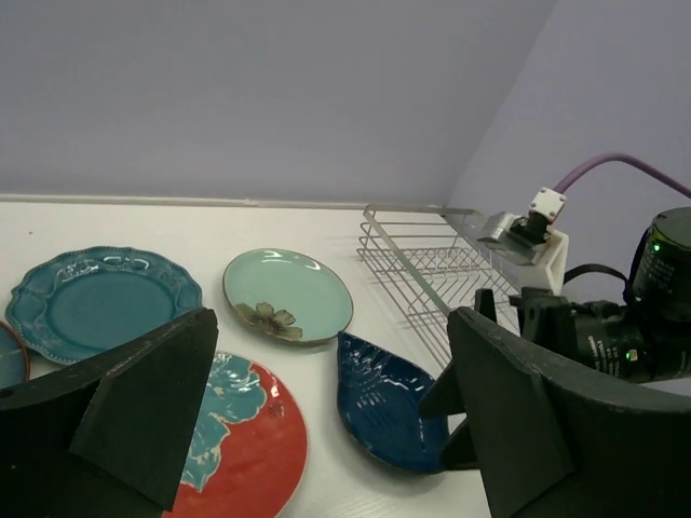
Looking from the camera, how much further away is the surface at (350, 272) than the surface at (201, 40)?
139 mm
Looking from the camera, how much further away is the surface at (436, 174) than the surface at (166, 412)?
940 mm
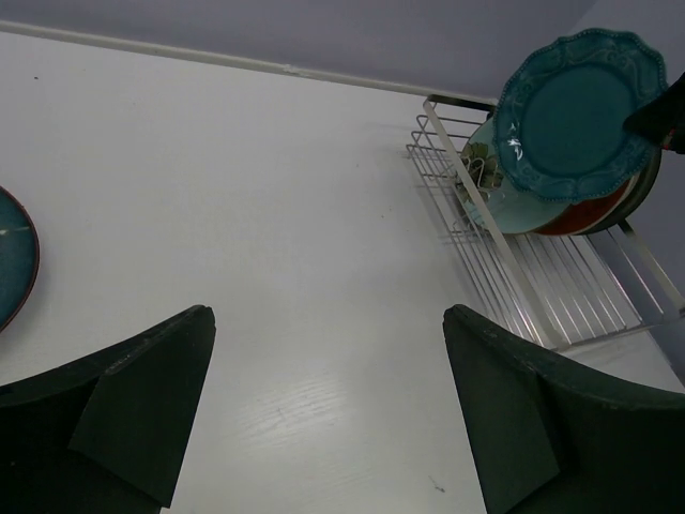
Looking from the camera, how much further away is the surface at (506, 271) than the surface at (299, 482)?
272 mm
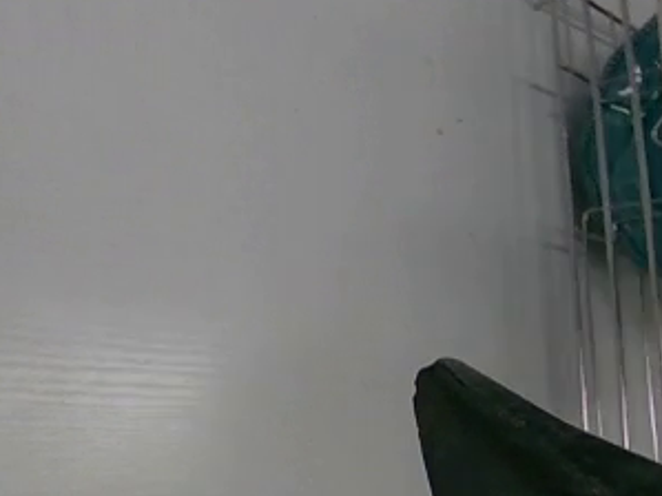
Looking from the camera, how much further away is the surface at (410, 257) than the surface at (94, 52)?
102 mm
